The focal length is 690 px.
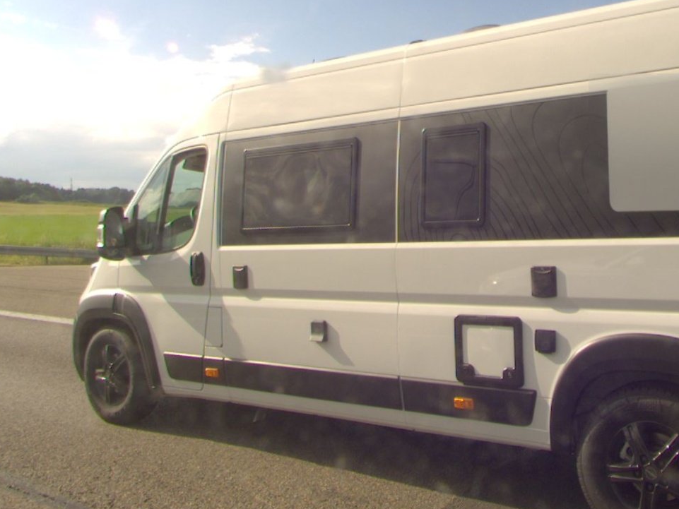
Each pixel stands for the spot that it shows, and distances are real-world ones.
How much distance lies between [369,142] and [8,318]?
368 inches

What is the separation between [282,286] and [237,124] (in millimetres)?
1098

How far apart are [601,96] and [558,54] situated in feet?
1.05

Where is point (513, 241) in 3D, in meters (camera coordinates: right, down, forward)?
(0.85, -0.06, 3.32)

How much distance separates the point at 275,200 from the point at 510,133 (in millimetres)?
1975

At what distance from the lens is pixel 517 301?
335cm

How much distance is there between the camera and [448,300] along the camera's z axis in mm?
3593

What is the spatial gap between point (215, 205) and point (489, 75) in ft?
6.93

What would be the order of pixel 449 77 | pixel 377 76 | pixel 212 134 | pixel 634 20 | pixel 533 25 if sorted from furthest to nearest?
1. pixel 212 134
2. pixel 377 76
3. pixel 449 77
4. pixel 533 25
5. pixel 634 20

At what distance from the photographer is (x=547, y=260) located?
321cm

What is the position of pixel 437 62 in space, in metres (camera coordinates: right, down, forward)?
(0.53, -1.00, 3.70)

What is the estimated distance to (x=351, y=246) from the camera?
158 inches

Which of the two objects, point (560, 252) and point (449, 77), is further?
point (449, 77)

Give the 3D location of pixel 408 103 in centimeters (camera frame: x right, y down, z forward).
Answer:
(38, -81, 380)

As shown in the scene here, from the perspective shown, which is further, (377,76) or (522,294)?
(377,76)

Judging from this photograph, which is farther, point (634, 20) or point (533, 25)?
point (533, 25)

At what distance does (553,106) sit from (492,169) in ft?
1.39

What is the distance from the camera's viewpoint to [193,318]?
4895mm

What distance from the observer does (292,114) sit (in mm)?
4370

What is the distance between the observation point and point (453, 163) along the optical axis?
12.6ft

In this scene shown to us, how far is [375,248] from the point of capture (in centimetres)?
391

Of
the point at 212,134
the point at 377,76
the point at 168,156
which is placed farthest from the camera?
the point at 168,156

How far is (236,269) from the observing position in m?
4.62
